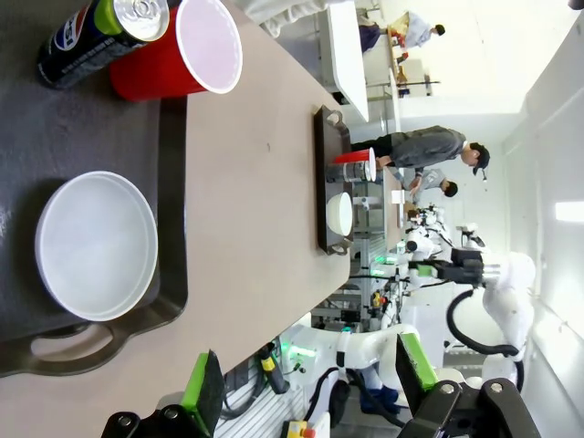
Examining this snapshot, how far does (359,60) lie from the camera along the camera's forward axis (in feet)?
4.904

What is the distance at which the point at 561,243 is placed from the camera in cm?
241.8

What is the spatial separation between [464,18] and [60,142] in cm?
455.2

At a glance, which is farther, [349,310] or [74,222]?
[349,310]

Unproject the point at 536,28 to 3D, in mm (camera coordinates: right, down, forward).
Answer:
(2846, -2275, 2578)

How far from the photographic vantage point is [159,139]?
33.9 centimetres

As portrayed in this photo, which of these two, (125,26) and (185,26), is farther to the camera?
(185,26)

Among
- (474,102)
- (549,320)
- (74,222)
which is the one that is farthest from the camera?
(474,102)

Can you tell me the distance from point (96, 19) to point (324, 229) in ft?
2.298

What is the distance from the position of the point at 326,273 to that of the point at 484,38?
4.053m

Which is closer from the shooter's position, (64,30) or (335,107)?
(64,30)

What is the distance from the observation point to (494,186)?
4149 millimetres

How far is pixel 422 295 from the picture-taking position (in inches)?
146.57

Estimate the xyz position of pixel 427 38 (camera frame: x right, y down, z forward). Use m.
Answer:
(1.767, -2.411, 3.584)

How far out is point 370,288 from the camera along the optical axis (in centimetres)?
237.2

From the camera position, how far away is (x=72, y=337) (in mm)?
232

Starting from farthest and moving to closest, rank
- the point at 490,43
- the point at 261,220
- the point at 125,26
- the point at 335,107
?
the point at 490,43 > the point at 335,107 > the point at 261,220 > the point at 125,26

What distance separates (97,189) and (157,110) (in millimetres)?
141

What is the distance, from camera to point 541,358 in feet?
8.062

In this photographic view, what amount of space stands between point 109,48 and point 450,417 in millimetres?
256

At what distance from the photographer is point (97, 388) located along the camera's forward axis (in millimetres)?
249

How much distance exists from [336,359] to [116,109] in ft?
2.882

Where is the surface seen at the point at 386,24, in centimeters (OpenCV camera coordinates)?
(129.6, -273.4, 382.7)
